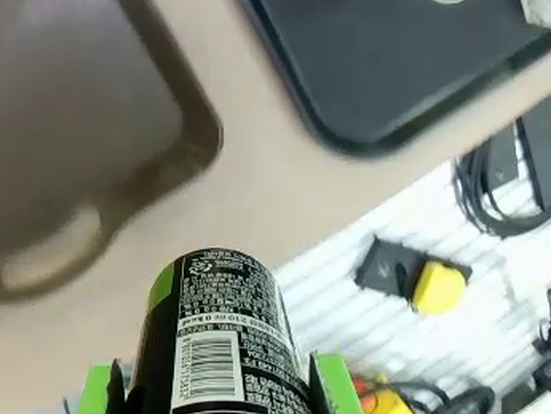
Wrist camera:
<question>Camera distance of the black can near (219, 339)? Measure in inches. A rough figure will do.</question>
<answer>6 inches</answer>
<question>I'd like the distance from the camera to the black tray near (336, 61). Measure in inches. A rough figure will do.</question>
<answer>15 inches</answer>
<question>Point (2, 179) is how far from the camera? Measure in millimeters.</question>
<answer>353 millimeters</answer>
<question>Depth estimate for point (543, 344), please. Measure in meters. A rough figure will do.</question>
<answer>0.74 meters</answer>
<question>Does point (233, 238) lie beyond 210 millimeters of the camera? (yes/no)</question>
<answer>yes</answer>
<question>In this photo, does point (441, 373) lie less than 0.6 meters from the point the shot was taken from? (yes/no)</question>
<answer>no</answer>
